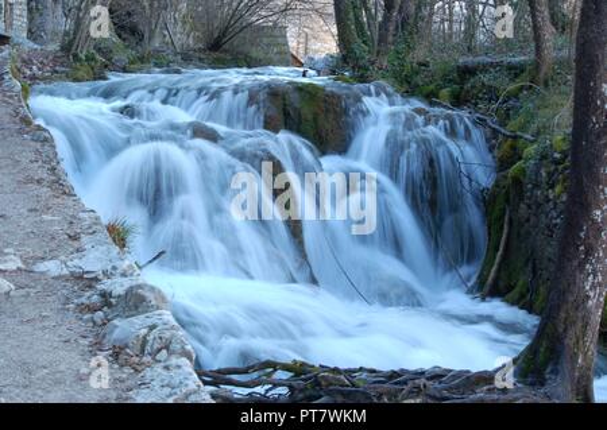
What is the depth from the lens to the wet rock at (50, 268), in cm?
572.3
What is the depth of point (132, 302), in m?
5.012
